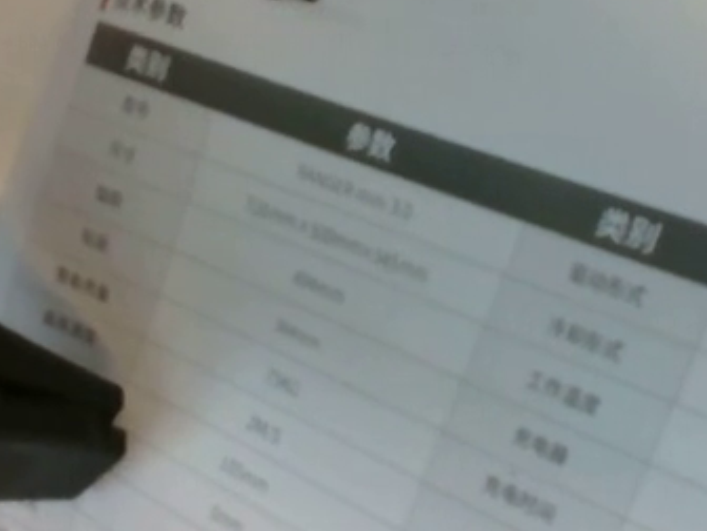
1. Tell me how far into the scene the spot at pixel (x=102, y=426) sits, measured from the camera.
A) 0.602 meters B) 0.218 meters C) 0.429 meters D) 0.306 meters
B)
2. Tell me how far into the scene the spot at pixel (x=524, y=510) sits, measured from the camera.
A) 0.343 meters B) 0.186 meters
B)
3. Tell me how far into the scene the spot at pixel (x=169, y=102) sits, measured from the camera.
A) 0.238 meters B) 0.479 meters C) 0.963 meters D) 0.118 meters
A)
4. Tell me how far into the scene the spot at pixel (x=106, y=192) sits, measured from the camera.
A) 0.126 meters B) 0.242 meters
B)
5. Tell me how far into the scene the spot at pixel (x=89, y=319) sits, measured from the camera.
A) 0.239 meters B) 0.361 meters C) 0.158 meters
A)
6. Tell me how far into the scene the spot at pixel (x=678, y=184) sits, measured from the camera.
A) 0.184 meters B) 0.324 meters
A)
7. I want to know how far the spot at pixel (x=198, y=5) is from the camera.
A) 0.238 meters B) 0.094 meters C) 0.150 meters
A)
